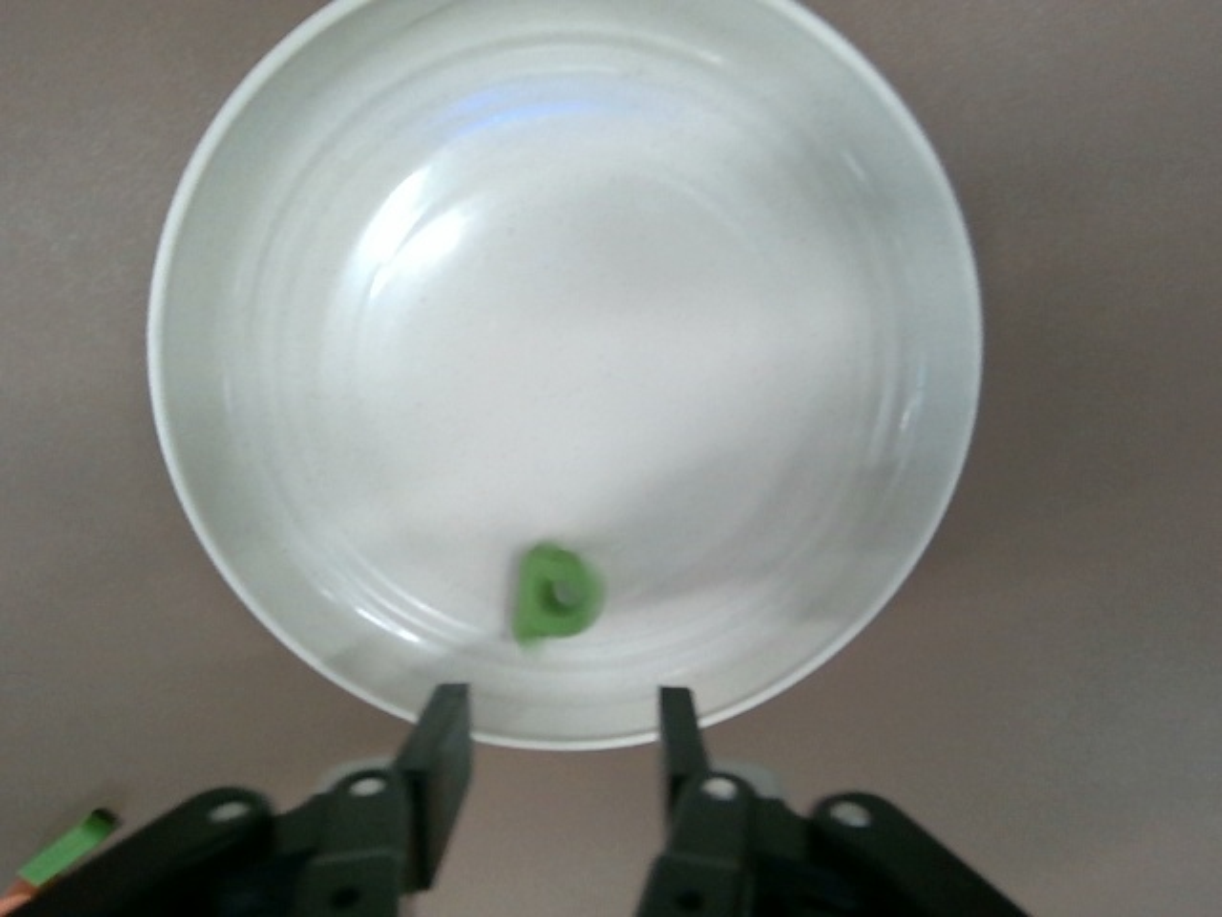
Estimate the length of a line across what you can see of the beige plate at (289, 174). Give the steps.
Actual size ≈ 19.6 cm
Opposite edges: (149, 375), (980, 375)
Apparent size = 980 - 149 = 831 px
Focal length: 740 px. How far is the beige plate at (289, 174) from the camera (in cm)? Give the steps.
Distance = focal length * actual size / apparent size = 740 * 19.6 / 831 = 17.5 cm
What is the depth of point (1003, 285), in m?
0.201
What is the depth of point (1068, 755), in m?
0.259
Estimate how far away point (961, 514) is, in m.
0.224
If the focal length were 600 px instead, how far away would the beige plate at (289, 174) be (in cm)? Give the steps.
Distance = focal length * actual size / apparent size = 600 * 19.6 / 831 = 14.2 cm
